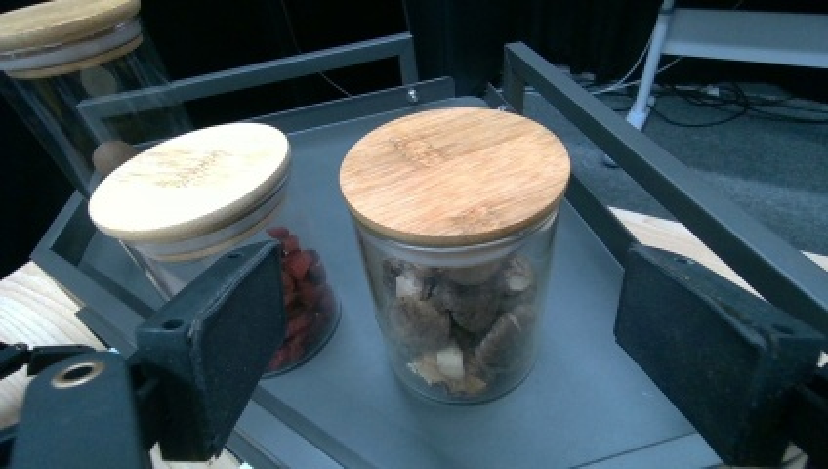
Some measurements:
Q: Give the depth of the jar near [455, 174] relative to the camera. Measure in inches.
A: 4.8 in
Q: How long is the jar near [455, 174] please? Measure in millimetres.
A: 106 mm
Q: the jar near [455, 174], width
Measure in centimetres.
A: 5.7 cm
